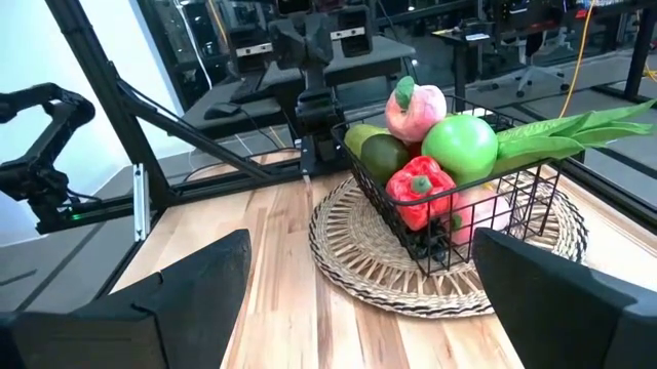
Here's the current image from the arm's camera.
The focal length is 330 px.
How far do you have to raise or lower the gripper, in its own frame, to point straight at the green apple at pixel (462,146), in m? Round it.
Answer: down: 0.03
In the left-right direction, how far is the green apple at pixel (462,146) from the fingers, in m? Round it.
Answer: right: 0.12
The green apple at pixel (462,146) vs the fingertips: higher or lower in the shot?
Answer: Higher
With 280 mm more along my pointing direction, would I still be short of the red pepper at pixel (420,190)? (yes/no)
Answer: No
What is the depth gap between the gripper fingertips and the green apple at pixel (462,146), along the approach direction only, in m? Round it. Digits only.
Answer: 0.25
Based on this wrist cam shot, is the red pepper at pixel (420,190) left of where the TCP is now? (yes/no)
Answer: No
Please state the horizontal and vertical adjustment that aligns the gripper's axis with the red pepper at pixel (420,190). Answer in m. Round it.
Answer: right: 0.08; down: 0.07
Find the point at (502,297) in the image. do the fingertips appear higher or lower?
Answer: Higher
